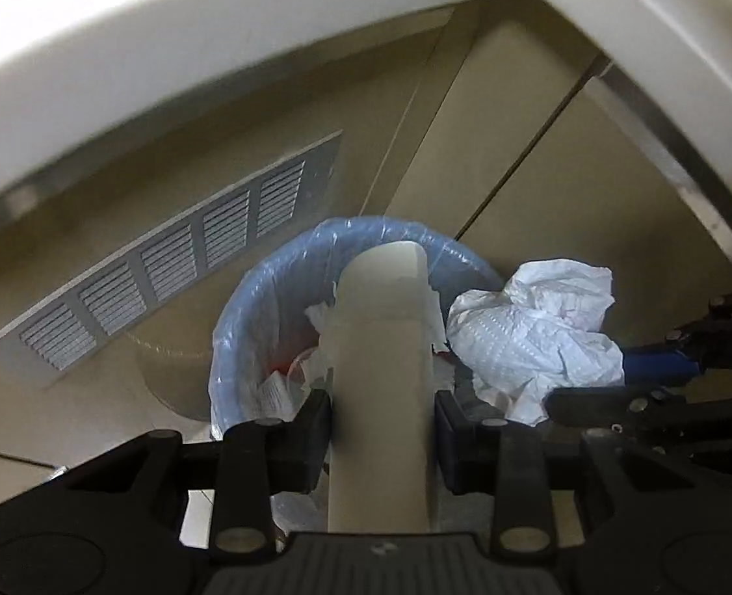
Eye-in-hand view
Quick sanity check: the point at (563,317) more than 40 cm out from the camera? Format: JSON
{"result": false}
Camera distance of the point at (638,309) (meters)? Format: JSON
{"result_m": 0.294}
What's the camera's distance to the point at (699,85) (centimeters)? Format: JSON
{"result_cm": 16.4}
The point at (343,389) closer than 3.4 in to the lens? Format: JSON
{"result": false}
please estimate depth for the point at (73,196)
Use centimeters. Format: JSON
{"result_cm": 16.0}
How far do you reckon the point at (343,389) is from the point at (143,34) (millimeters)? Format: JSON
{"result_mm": 114}
